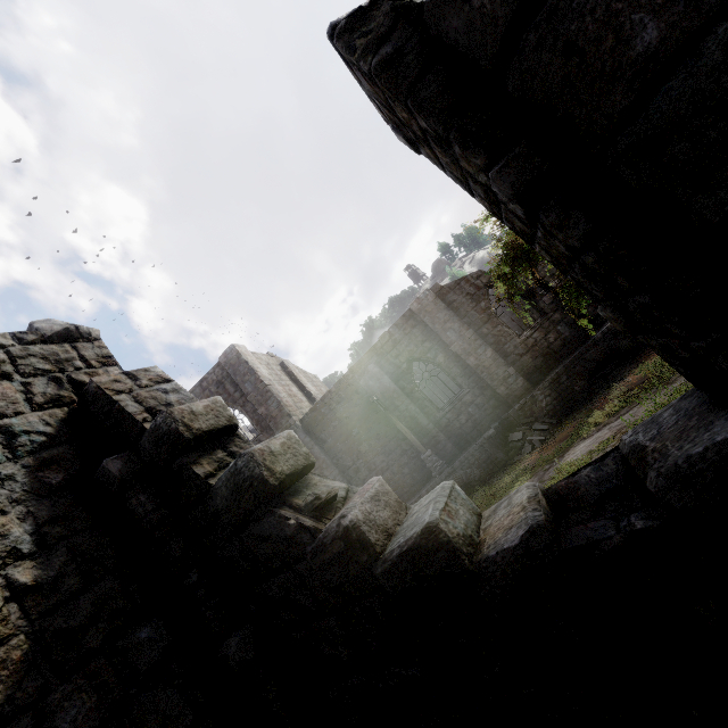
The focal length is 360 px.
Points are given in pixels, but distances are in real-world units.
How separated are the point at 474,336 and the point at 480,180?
1620 cm

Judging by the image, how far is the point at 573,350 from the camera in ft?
55.9

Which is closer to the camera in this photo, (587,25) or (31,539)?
(587,25)

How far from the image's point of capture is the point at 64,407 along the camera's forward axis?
4059mm

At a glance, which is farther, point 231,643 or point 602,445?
point 602,445

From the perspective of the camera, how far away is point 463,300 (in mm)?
18469

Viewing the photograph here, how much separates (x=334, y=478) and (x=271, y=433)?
14.5 feet

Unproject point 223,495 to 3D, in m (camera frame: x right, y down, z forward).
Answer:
(-1.29, 1.21, 3.35)

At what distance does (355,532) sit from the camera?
9.27ft

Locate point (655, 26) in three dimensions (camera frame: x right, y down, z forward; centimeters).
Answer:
(110, -127, 137)

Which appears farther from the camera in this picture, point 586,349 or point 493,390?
point 493,390

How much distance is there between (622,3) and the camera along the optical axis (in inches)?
55.7

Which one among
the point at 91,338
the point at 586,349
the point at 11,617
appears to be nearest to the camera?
the point at 11,617

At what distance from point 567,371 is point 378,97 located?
50.5 feet

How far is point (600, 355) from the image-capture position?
1504 centimetres

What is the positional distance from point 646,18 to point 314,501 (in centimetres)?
347

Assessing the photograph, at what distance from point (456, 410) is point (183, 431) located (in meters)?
16.0

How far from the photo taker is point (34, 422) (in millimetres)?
3760

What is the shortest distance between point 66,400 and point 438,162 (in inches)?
183

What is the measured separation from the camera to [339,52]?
2393 mm

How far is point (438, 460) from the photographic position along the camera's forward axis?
16609 mm

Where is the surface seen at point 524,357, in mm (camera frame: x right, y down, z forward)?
(7787, -303, 17609)

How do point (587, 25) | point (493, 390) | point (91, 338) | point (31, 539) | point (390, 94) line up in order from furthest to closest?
point (493, 390) → point (91, 338) → point (31, 539) → point (390, 94) → point (587, 25)
